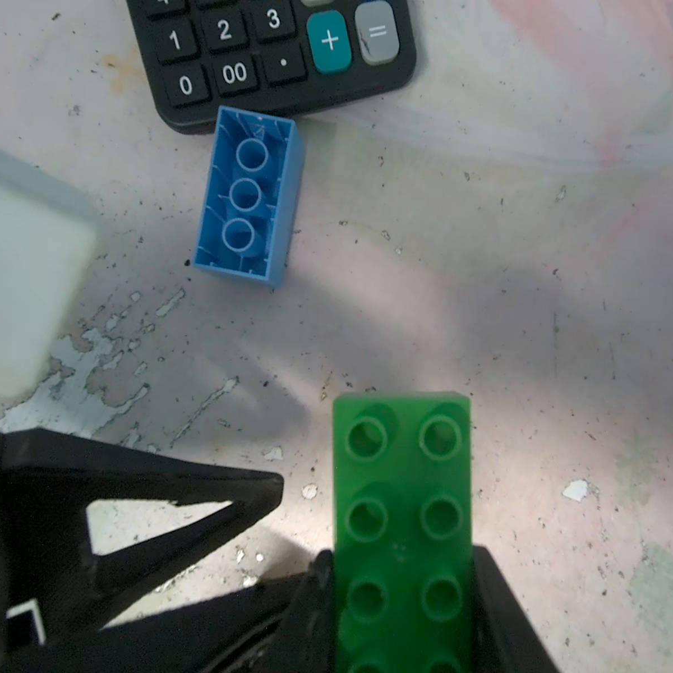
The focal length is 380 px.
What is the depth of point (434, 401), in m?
0.079
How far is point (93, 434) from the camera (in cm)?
17.4
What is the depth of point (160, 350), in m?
0.176
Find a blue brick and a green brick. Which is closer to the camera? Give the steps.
Blue brick: at (252, 190), depth: about 16.3 cm
Green brick: at (401, 438), depth: about 7.9 cm
Depths: 7.9 < 16.3
Closer: green brick
